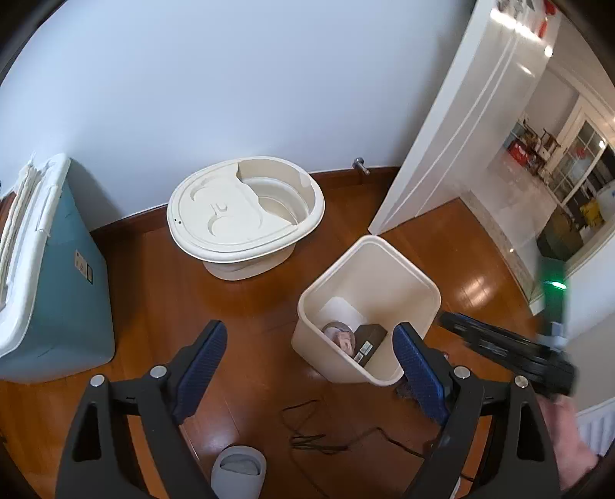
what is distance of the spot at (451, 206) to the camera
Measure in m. Roughly 1.053 metres
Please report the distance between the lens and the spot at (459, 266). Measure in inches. Roughly 32.6 inches
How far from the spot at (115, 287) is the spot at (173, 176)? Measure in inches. Roughly 14.5 inches
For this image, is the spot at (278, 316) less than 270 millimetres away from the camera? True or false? False
